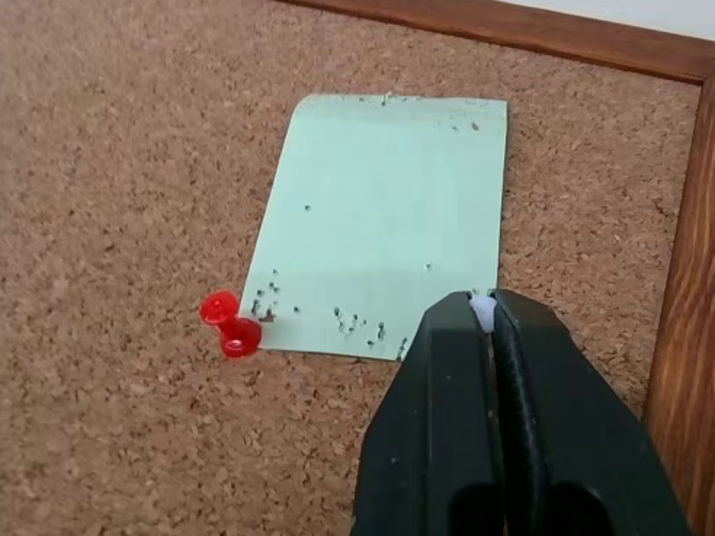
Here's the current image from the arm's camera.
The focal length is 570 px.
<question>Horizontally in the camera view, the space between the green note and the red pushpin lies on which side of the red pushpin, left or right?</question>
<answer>right</answer>
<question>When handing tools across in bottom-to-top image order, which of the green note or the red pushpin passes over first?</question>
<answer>the red pushpin</answer>
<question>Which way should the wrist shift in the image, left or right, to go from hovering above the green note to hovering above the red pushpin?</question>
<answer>left</answer>
